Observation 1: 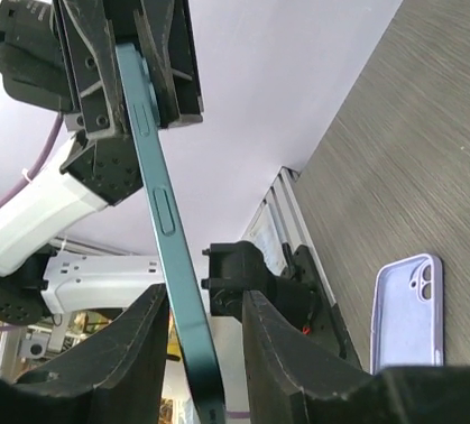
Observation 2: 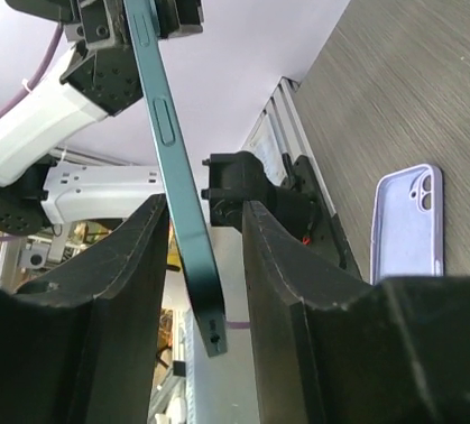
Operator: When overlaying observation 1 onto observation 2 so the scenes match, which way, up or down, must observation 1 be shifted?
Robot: up
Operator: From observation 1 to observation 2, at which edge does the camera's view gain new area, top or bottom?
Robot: bottom
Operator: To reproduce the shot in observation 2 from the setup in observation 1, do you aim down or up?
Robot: down
